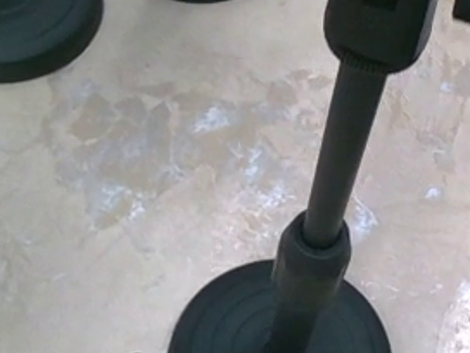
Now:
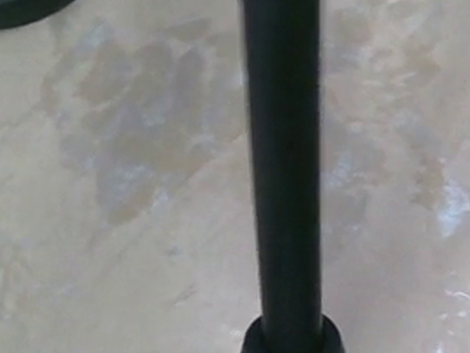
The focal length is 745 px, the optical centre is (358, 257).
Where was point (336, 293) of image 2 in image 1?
hidden
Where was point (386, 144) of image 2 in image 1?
[311, 176]
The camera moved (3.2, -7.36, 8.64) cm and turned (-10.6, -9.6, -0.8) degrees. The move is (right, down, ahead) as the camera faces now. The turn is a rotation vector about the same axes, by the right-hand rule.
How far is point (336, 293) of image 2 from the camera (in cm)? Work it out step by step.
In image 1: hidden, so can't triangulate
Depth by eye: about 30.1 cm
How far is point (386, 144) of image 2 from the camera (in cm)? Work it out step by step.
In image 1: (311, 176)
Lens distortion: small
With the camera's turn undone = (311, 176) rotated by (10.6, 9.6, 0.8) degrees = (439, 31)
Shift in y = 31 - 144 = -113 px
Pixels from centre = 31 - 257 = -226 px
Depth = (focal length * move down - pixels from centre * move ahead) / shift = (745 * (-7.36) - (-226) * 8.64) / (-113) = (-5483.2 - (-1952.64)) / (-113) = -3530.56 / (-113) = 31.2 cm
